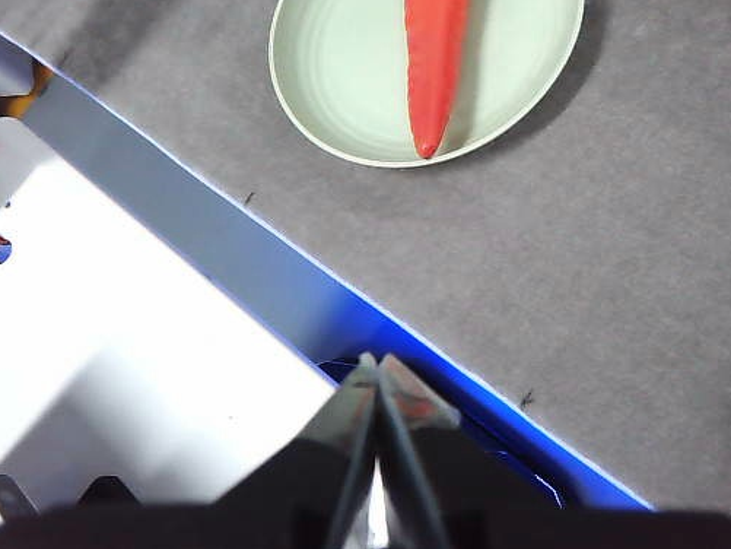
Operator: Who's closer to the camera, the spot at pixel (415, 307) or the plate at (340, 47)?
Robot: The spot at pixel (415, 307)
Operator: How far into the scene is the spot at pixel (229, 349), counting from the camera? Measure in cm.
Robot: About 41 centimetres
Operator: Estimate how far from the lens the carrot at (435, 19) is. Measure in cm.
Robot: About 39 centimetres
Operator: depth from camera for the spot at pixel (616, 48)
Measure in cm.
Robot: About 38 centimetres
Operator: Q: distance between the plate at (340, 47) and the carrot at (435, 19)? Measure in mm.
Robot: About 79 millimetres
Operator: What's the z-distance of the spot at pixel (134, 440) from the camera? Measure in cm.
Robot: About 42 centimetres
